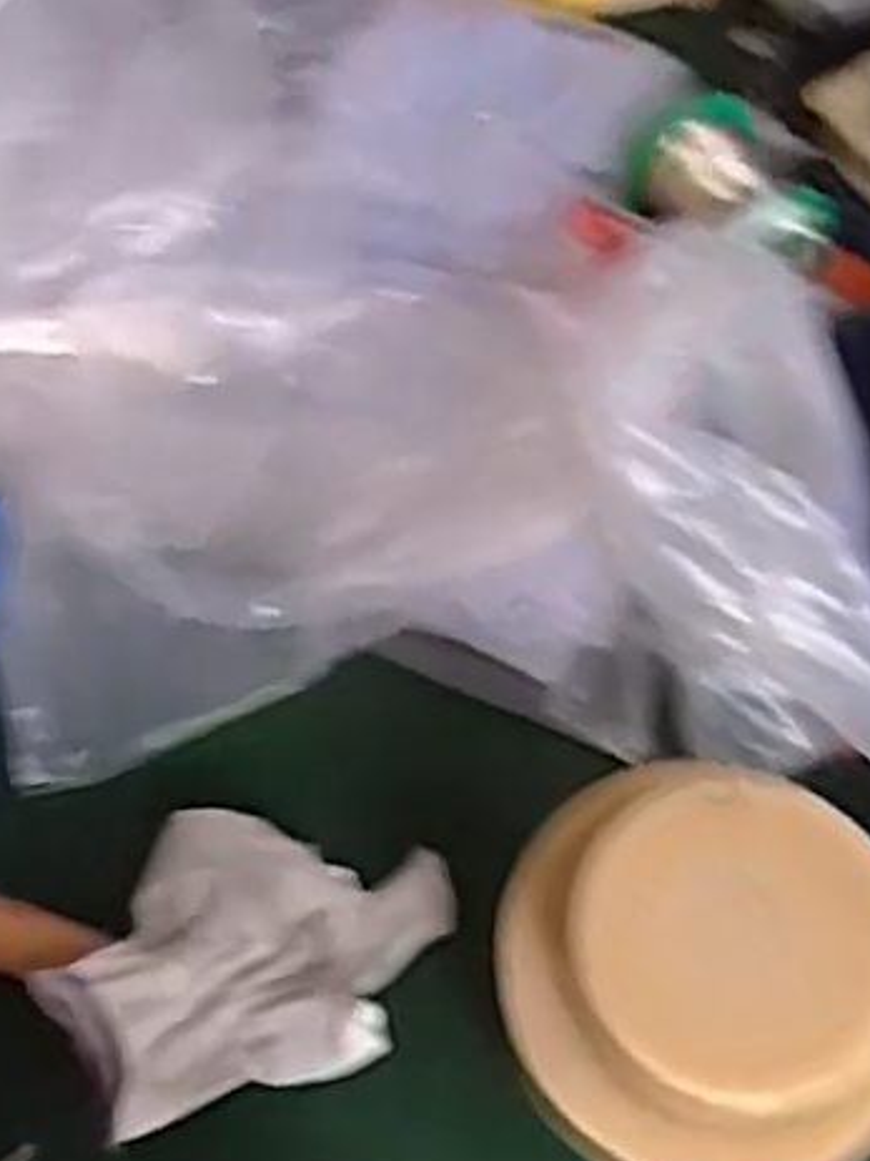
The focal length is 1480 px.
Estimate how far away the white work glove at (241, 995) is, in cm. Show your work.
Opposite edges: (29, 977), (401, 974)
Actual size ~ 11.8 cm
Size in pixels = sqrt((401 - 29)**2 + (977 - 974)**2) = 372 px
Distance from the camera = focal length * actual size / size in pixels = 1480 * 11.8 / 372 = 46.9 cm
